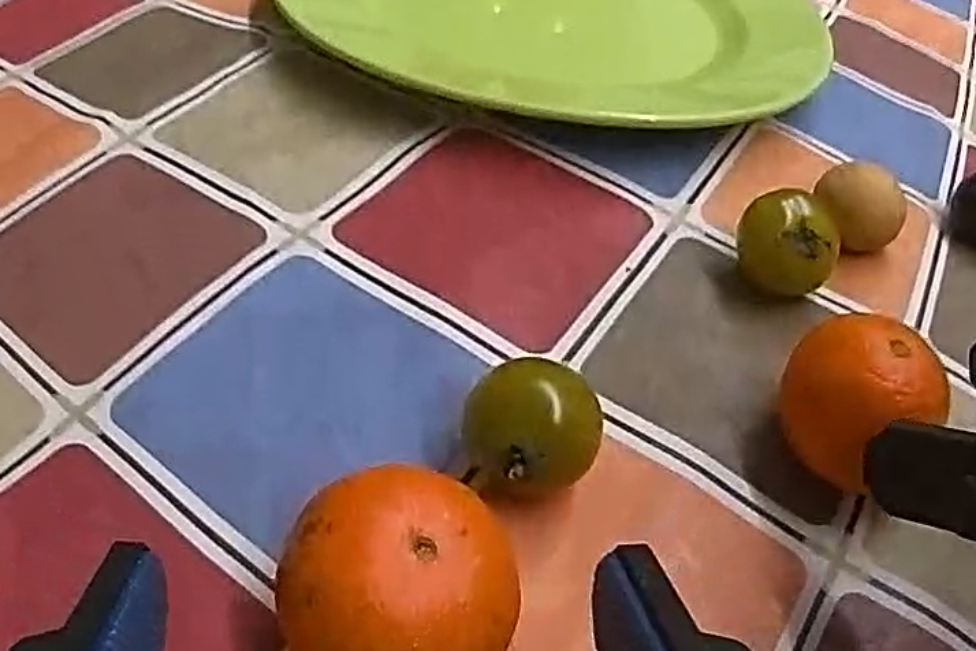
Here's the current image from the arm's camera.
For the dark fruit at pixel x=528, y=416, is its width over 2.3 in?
No.
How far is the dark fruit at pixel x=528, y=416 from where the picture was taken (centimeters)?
Roughly 15.3 cm from the viewpoint.
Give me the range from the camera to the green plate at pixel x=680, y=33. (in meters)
It's 0.298 m away.
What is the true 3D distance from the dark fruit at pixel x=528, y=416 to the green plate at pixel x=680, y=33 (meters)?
Estimated: 0.216 m.
